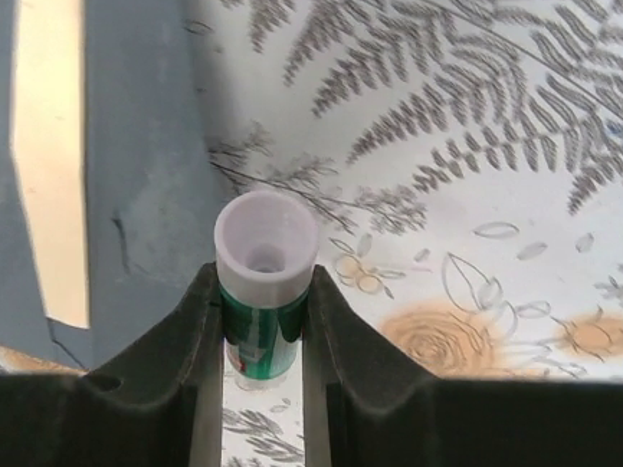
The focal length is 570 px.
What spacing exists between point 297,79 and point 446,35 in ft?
0.14

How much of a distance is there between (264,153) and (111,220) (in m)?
0.07

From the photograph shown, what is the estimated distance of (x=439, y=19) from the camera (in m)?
0.15

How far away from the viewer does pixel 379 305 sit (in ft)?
0.67

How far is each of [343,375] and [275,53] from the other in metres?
0.11

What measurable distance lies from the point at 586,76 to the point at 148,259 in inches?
6.02

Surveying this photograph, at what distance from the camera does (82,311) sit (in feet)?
0.75

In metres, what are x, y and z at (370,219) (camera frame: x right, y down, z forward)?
(0.019, -0.005, 0.184)

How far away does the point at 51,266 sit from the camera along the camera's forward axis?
0.22m

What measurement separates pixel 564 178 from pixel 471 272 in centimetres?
4.2

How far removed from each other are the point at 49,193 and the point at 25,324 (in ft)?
0.25

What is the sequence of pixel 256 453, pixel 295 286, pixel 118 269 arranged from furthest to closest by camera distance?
1. pixel 256 453
2. pixel 118 269
3. pixel 295 286

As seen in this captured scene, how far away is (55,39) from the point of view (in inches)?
6.39

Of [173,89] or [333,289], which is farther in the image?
[173,89]

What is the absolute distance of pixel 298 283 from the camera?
106 mm

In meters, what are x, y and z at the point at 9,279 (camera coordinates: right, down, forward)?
(-0.125, 0.019, 0.226)

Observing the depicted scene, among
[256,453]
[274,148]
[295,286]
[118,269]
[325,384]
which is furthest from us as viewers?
[256,453]

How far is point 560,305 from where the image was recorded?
19.2 centimetres

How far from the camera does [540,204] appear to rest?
0.17 metres

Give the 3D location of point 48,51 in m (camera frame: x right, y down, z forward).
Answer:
(-0.080, -0.056, 0.164)

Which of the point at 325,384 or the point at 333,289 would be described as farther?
the point at 333,289

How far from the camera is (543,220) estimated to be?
0.17 m

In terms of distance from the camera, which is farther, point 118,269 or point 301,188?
point 118,269
